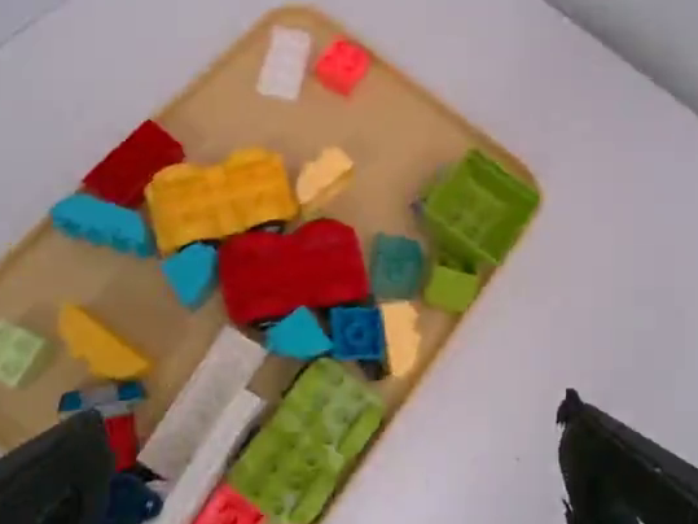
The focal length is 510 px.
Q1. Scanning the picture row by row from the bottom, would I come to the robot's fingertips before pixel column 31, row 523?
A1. No

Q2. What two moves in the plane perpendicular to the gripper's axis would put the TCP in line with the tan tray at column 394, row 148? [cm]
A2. Right by 4.7 cm; down by 3.1 cm

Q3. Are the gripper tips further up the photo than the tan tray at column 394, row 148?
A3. No

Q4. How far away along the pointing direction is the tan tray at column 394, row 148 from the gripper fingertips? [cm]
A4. ~32.3 cm

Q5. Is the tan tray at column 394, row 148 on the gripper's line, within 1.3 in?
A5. No

